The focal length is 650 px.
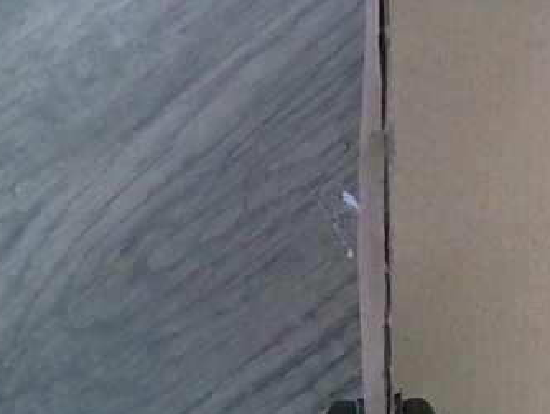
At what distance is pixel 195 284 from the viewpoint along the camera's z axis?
25.1 centimetres

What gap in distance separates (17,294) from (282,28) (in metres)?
0.156

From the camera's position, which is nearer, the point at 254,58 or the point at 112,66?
the point at 254,58

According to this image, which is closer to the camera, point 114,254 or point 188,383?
point 188,383

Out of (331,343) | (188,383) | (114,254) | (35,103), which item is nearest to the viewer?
(331,343)

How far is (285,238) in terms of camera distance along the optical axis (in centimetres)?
23.7

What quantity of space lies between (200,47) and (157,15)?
0.026 metres

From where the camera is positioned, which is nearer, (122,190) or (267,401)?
(267,401)

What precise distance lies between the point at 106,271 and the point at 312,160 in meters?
0.096

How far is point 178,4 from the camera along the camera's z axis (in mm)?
269

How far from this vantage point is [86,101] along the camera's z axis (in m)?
0.283

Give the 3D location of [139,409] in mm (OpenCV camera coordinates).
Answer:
(-51, 77, 256)

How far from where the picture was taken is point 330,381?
0.734ft

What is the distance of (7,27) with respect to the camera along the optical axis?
1.009ft

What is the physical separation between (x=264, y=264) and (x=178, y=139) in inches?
2.45

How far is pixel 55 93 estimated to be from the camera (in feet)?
0.956

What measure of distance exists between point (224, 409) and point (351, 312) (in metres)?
0.061

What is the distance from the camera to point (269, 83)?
0.810ft

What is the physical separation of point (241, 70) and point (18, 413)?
0.166 meters

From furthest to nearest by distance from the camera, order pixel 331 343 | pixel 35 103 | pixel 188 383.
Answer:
pixel 35 103 → pixel 188 383 → pixel 331 343

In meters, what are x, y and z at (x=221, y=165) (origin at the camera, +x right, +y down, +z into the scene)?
(-0.020, -0.016, 0.252)

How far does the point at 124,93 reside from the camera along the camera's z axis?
0.275 metres

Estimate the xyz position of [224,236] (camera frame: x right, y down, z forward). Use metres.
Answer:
(-0.018, 0.011, 0.248)
